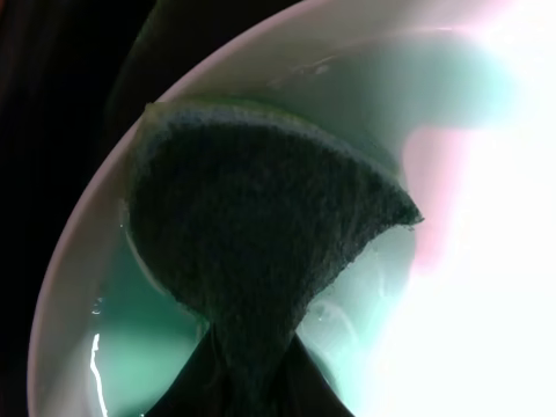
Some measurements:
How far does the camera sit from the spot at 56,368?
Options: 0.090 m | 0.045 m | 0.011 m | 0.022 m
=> 0.090 m
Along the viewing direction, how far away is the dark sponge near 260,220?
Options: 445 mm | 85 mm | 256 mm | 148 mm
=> 85 mm
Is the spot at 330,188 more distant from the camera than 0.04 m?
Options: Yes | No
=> Yes
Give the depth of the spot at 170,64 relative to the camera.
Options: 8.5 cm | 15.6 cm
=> 8.5 cm
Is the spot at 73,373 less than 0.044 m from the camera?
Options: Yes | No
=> No
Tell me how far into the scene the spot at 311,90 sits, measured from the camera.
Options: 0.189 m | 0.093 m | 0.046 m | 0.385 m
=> 0.093 m
